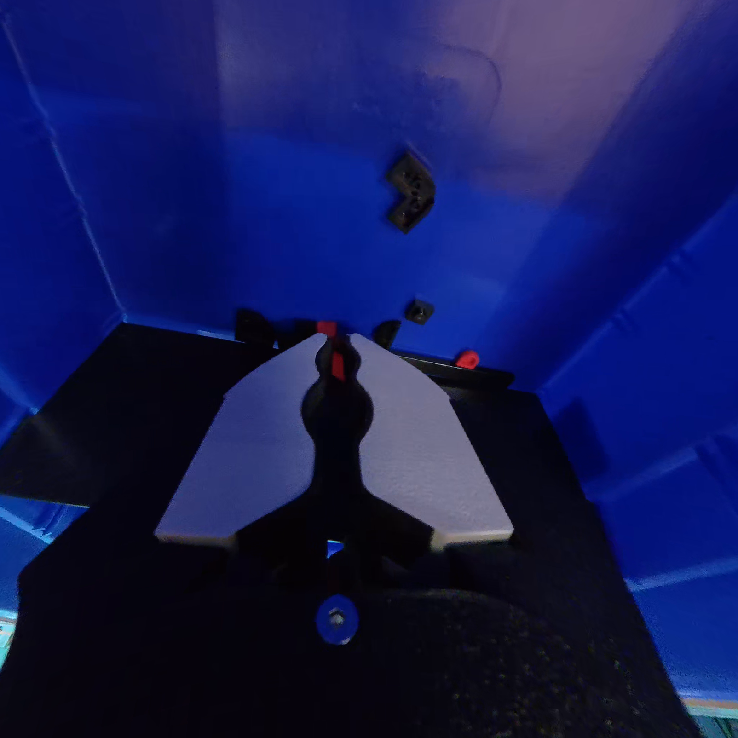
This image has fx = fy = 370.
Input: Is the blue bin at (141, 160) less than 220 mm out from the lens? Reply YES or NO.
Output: YES
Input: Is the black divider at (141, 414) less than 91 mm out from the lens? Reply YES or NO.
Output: NO
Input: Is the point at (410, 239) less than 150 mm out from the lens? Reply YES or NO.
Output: YES
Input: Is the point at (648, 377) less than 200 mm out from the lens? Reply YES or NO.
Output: YES
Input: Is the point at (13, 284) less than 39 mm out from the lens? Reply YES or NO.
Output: NO
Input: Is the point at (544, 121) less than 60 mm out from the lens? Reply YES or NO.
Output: NO
